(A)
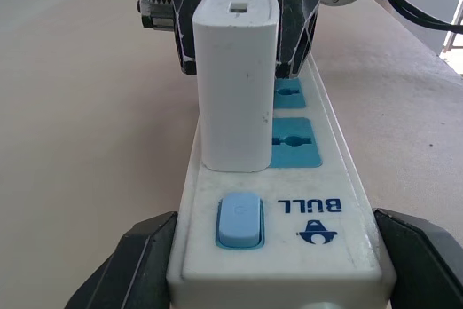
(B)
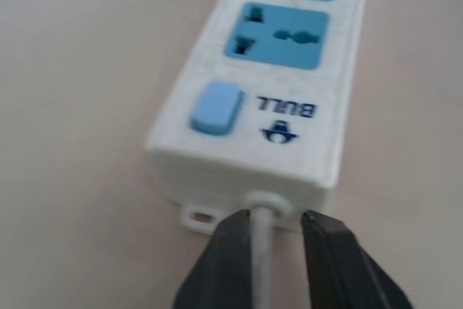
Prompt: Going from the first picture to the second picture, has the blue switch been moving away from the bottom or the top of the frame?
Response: the bottom

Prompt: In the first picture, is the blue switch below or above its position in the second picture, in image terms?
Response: below

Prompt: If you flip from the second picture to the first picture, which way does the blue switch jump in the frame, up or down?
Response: down

